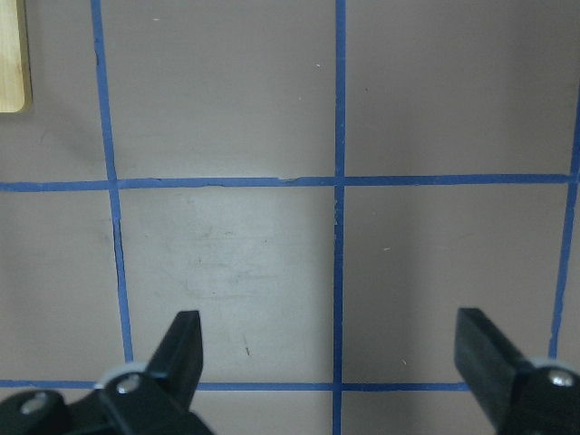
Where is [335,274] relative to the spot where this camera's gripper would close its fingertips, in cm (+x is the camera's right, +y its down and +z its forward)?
(3.0, 2.4, 30.1)

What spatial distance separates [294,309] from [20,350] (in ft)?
1.060

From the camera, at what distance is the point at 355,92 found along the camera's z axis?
423 mm

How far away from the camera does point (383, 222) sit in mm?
448

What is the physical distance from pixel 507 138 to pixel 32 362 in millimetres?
582

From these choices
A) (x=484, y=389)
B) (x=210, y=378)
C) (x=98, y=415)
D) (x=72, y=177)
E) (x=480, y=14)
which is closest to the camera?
(x=98, y=415)

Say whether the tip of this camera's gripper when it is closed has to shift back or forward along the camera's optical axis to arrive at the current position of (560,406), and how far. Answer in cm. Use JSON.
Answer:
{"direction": "back", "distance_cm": 7.0}

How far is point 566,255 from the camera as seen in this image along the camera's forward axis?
45.0 cm

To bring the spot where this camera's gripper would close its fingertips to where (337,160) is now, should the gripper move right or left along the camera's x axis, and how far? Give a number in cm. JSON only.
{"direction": "right", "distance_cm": 3.0}

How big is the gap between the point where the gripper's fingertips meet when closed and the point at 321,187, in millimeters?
292

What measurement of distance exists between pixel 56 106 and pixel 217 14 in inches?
7.46

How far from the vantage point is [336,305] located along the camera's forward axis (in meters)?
0.468

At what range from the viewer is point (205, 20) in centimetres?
41.3

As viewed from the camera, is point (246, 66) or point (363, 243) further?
point (363, 243)

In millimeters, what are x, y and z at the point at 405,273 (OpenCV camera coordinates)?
(117, 62, 458)

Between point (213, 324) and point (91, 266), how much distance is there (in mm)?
149

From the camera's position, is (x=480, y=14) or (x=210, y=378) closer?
(x=480, y=14)

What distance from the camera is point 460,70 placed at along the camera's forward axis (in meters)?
0.416

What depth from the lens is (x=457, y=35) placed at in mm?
410

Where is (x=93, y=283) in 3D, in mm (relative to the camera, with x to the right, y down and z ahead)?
(-226, 75, 470)

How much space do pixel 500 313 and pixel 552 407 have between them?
418 millimetres

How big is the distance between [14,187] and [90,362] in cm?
21.4

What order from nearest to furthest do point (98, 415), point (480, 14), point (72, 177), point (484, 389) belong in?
point (98, 415) < point (484, 389) < point (480, 14) < point (72, 177)

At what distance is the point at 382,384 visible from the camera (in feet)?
1.591

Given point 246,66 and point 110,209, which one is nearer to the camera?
point 246,66

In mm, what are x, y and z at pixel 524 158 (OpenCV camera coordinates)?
(231, -59, 431)

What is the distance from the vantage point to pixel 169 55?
42.1 centimetres
